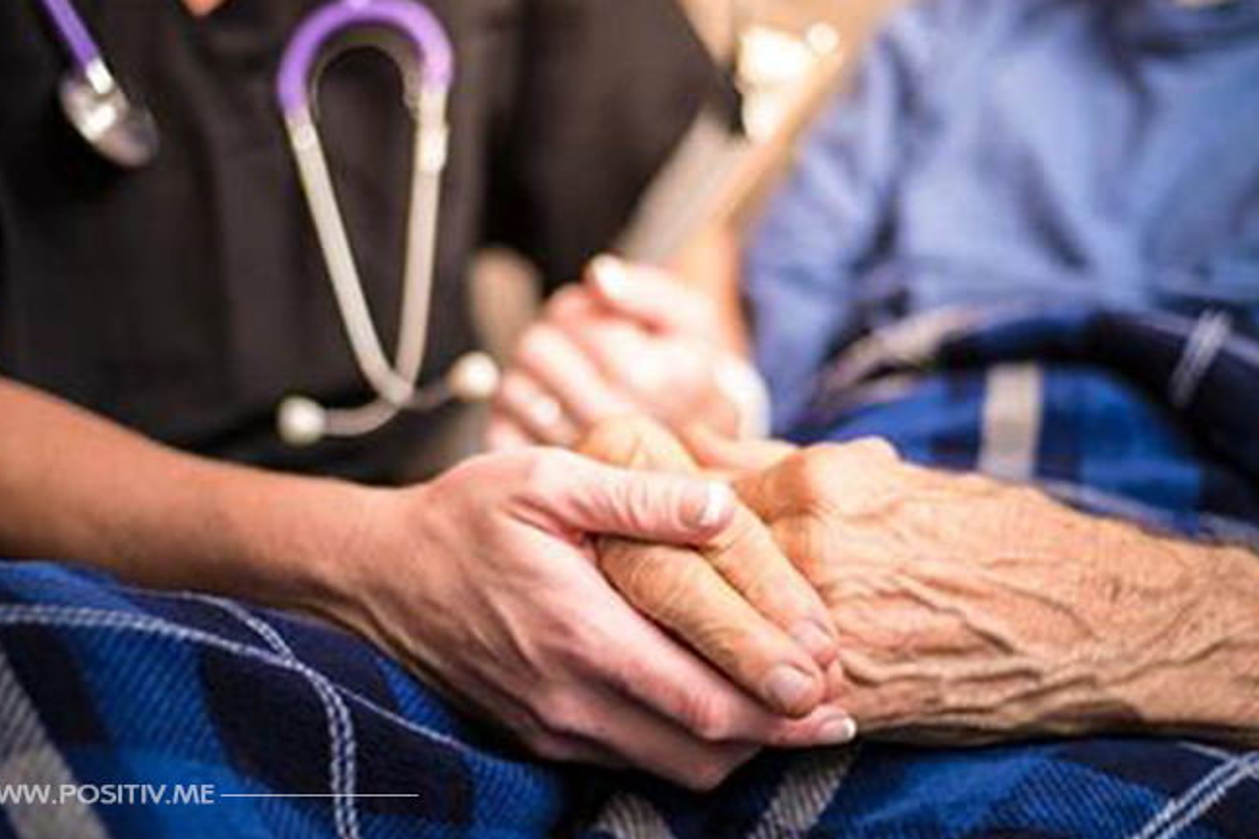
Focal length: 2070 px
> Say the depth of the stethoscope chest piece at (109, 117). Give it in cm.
approx. 104.0 centimetres
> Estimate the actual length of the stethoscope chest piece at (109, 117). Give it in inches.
approx. 2.4 inches
